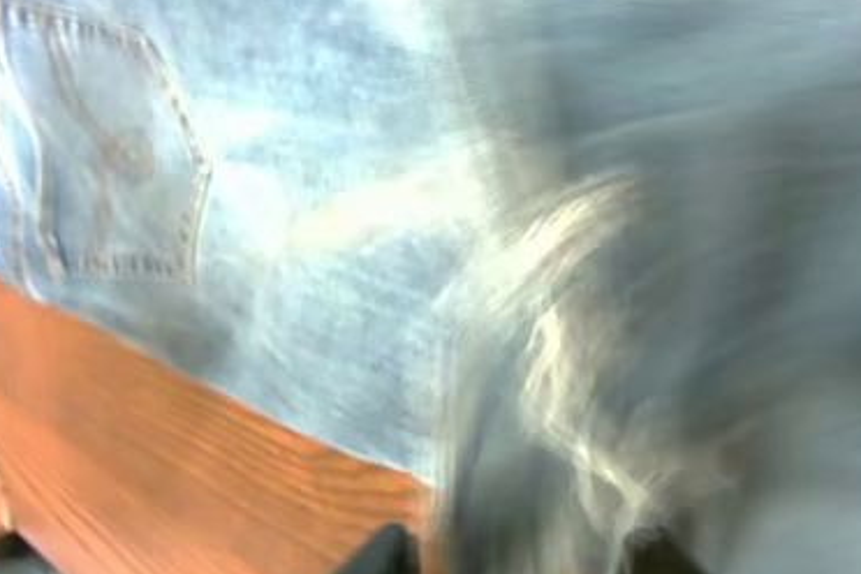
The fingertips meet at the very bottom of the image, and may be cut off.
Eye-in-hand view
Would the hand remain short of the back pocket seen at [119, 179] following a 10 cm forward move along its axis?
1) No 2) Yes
2
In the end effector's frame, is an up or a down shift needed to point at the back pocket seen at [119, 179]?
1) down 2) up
1
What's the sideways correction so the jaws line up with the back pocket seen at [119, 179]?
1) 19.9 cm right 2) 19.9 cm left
2
